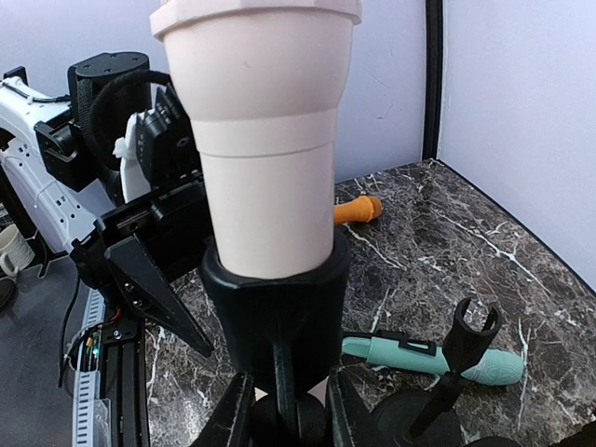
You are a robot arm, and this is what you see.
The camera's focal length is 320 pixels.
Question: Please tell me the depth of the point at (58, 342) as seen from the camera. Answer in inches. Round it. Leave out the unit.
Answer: 17

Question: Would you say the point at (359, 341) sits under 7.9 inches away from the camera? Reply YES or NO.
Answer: NO.

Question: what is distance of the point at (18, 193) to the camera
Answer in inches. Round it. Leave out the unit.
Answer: 21

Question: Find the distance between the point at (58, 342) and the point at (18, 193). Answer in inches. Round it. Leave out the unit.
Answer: 14

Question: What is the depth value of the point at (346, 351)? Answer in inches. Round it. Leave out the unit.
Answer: 14

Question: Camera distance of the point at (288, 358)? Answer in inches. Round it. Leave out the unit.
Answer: 3

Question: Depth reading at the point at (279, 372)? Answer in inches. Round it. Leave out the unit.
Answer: 3

